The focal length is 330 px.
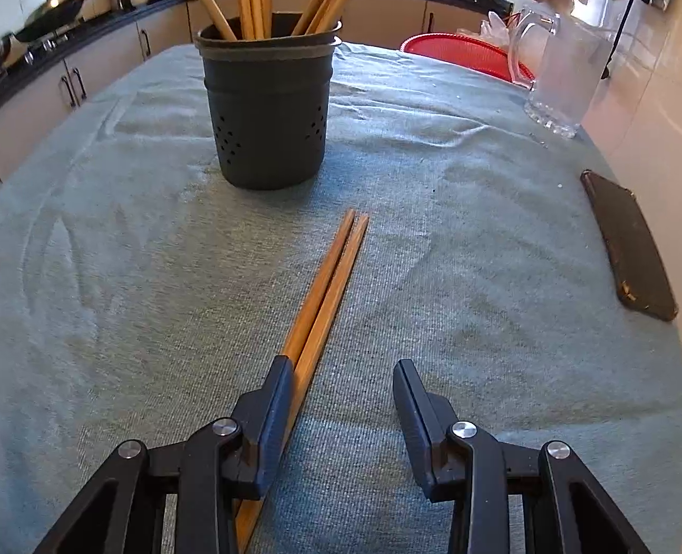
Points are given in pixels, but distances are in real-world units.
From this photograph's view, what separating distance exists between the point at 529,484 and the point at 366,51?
49.2 centimetres

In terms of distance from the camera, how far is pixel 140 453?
6.3 centimetres

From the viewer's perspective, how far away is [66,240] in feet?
0.546

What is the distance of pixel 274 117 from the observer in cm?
15.7

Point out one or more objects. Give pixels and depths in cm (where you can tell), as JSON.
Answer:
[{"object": "phone", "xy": [629, 246]}, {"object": "dark holder", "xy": [268, 104], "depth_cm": 14.8}, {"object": "glass jug", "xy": [566, 72]}, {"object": "worktop", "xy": [479, 246], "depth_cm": 18.4}]

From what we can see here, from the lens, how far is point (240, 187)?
0.199m

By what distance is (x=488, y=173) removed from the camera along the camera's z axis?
0.230 meters

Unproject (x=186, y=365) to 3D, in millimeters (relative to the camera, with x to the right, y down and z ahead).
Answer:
(-70, 40, 132)

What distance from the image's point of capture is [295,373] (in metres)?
0.133

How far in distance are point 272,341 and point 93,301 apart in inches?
4.33

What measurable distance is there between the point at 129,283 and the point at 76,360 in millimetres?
54

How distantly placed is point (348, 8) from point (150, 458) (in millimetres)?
1467

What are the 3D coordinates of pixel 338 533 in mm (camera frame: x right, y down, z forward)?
(-1, 99, 96)

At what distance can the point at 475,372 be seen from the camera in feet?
0.456

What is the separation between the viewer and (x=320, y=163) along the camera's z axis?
208 mm

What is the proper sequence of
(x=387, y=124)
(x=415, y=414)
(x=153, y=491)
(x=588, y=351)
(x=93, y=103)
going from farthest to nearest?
(x=93, y=103) → (x=387, y=124) → (x=588, y=351) → (x=415, y=414) → (x=153, y=491)

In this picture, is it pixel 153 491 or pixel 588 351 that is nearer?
pixel 153 491

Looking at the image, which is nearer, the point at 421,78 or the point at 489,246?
the point at 489,246
